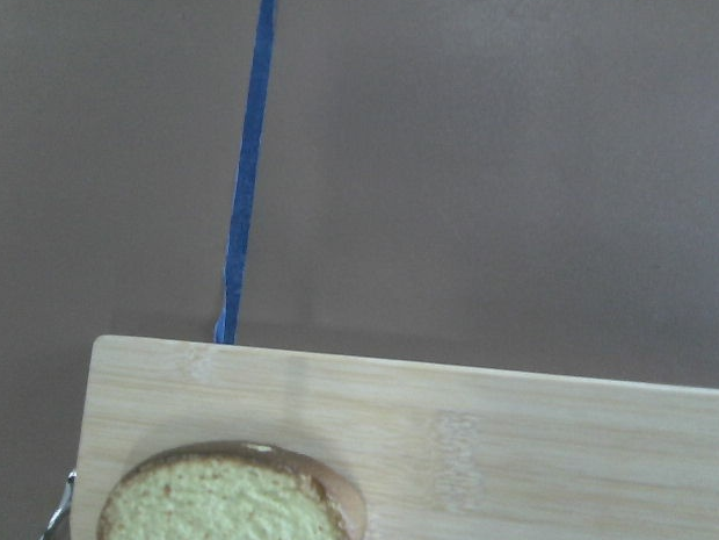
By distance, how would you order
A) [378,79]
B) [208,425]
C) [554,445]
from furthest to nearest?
[378,79], [208,425], [554,445]

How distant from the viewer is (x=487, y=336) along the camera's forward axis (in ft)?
0.756

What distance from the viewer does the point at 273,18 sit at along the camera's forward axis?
0.267 metres

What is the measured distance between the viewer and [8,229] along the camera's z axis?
0.911ft

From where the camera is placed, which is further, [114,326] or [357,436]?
[114,326]

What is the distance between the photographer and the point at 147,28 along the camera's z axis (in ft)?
0.916

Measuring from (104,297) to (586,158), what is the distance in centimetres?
23.4

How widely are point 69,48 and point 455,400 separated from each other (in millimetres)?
268

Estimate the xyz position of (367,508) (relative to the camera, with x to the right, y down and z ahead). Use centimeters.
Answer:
(0.3, 9.5, 21.5)

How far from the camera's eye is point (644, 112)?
9.12 inches

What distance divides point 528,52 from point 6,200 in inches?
10.68

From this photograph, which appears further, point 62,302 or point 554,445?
point 62,302

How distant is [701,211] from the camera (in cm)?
22.3

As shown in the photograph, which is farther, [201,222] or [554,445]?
[201,222]

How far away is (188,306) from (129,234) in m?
0.049

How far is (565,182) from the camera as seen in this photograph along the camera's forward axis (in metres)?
0.233

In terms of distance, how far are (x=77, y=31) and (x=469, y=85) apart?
210mm

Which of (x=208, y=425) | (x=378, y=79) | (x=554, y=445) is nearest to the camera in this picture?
(x=554, y=445)

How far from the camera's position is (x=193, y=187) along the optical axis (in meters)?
0.263

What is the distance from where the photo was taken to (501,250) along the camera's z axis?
9.23 inches

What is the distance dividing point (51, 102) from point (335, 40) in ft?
0.508

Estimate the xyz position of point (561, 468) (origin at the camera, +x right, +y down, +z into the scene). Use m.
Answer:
(0.078, 0.076, 0.205)

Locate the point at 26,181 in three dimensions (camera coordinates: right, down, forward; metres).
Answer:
(-0.174, -0.046, 0.280)
